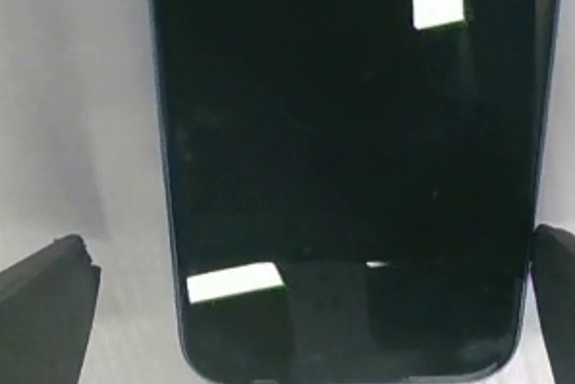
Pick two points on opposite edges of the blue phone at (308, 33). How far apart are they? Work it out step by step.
True span: about 7.2 cm
Edge pixels: (157, 33), (554, 33)
Span in pixels = 554 - 157 = 397 px
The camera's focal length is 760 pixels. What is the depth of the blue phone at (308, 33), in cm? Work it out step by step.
Distance = focal length * true span / span in pixels = 760 * 7.2 / 397 = 13.8 cm
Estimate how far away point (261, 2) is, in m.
0.134
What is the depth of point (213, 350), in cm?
16.5
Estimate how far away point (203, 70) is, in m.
0.139
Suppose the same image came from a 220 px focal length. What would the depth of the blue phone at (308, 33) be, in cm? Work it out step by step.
Distance = focal length * true span / span in pixels = 220 * 7.2 / 397 = 4.0 cm
